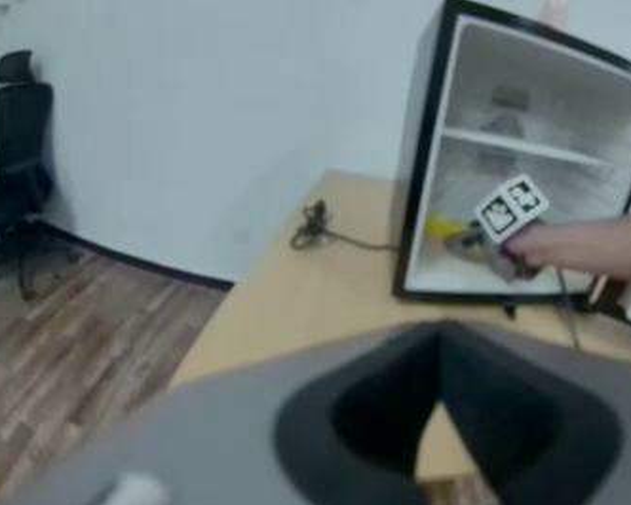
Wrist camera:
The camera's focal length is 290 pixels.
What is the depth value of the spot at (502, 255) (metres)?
0.388 m.
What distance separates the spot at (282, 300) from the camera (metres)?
0.521 m.
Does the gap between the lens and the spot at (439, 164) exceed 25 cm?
Yes.
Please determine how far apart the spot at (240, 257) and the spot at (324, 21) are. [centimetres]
112.4 cm.
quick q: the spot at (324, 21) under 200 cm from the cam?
Yes.
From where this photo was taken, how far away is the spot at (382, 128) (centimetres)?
100.3 cm.
